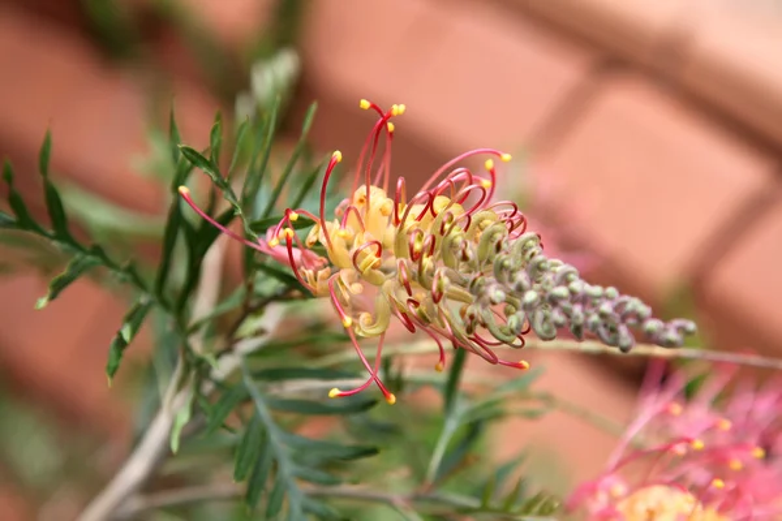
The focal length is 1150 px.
Judging from the image, how far is the pink grevillea flower located at x=442, y=265 from point x=516, y=252? Tell me briefly. Estimated: 2.1 centimeters.
What's the distance to the pink grevillea flower located at x=442, y=265 from the camera position? Tell me briefly. Roughly 27.6 centimeters from the viewpoint.
does point x=330, y=252 sit further than 60 centimeters away from the lens
(Y/N) N
Tell me how far into the scene point x=400, y=249 sits, measured from the camera. Answer in a sentence. It's 27.9 centimeters away.
